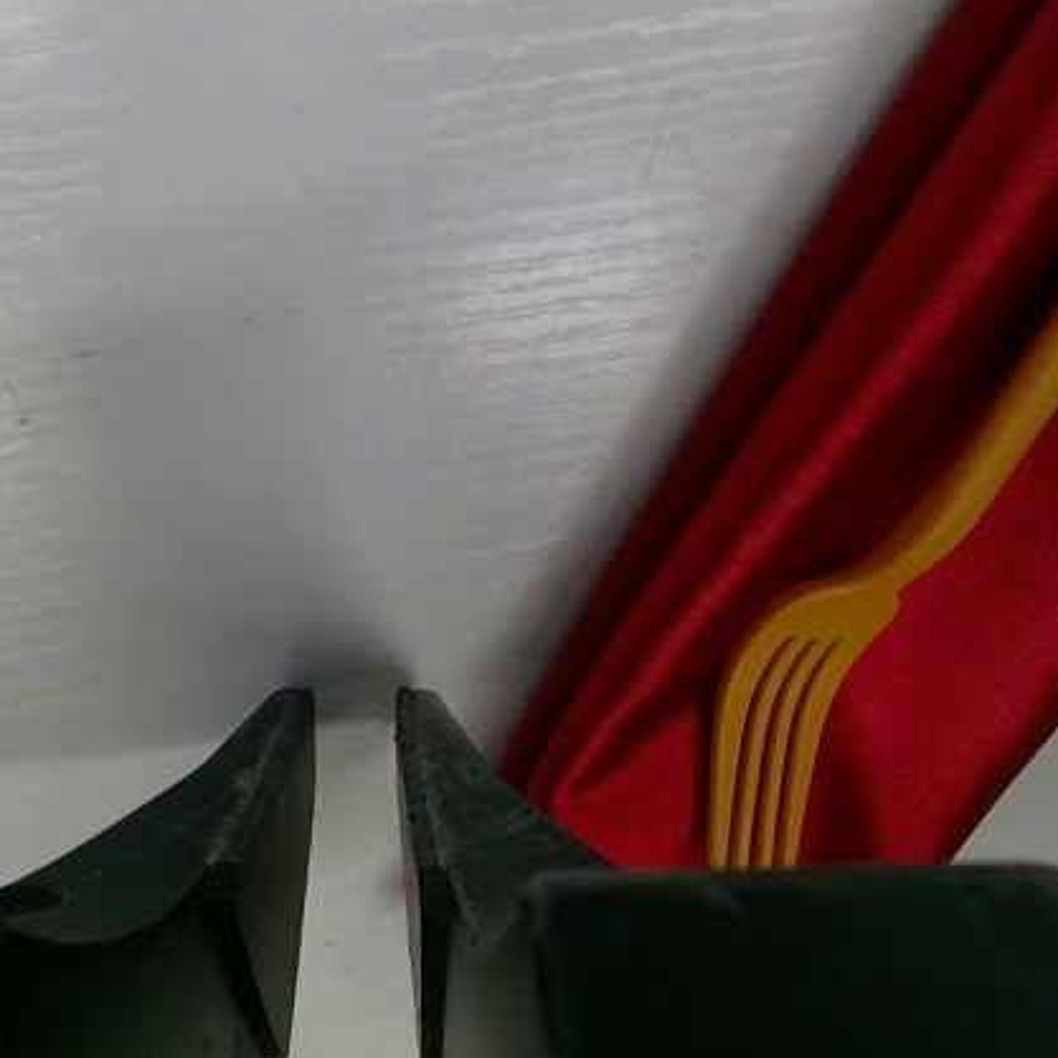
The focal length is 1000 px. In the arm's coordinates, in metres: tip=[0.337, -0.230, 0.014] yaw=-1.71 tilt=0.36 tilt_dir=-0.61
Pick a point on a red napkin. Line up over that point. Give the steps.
Red napkin: at (1054, 79)
Spot straight below the gripper: (352, 696)
Offset right in the image ≈ 0.071 m
Offset up in the image ≈ 0.084 m
Image right, in the arm's axes = (cos(yaw), sin(yaw)) = (cos(-1.71), sin(-1.71)) = (-0.139, -0.990)
Image up, in the arm's axes = (-sin(yaw), cos(yaw)) = (0.990, -0.139)
Move = offset right * image right + offset up * image up = 0.071 * (-0.139, -0.990) + 0.084 * (0.990, -0.139) = (0.073, -0.082) m
Goal = tip + move = (0.337, -0.230) + (0.073, -0.082) = (0.410, -0.312) m
Distance to move = sqrt(0.073^2 + (-0.082)^2) = 0.110 m
Lined up to begin with (within 0.02 m)? 0.110 >= 0.02, so no
